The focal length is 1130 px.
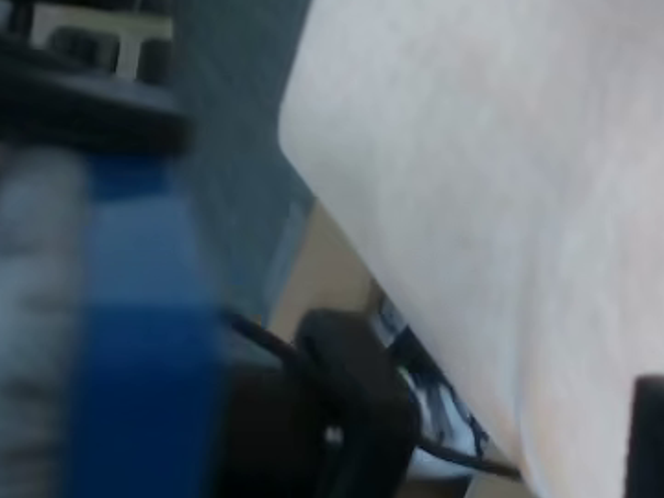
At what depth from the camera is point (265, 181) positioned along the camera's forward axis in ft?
6.649

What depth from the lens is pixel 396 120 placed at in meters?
0.565

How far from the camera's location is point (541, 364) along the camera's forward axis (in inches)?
17.50

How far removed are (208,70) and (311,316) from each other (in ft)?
6.214

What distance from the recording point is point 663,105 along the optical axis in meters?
0.402

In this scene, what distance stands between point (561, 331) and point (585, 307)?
0.016 meters

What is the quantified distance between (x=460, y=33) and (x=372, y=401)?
177 millimetres

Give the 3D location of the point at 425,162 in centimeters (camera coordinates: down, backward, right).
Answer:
(-4.1, -53.8, 4.5)

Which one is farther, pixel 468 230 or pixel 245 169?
pixel 245 169

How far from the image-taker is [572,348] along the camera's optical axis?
429 millimetres

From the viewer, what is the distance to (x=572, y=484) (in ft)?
1.379

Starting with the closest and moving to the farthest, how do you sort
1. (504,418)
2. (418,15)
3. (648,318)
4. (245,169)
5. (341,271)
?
(648,318) < (504,418) < (418,15) < (341,271) < (245,169)

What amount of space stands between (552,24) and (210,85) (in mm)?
1926

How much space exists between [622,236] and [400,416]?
4.90 inches

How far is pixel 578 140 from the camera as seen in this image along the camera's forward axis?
1.447 feet

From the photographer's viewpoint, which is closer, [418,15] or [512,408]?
[512,408]

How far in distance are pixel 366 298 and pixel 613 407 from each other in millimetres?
1034

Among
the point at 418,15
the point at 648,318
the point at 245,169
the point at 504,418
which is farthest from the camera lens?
the point at 245,169

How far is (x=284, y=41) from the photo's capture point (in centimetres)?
203.0

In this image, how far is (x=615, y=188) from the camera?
418mm

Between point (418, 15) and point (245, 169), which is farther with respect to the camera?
point (245, 169)

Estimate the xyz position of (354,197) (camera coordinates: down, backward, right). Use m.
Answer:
(-0.027, -0.598, 0.012)

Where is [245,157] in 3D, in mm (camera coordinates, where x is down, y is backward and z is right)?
(-174, -2131, -163)
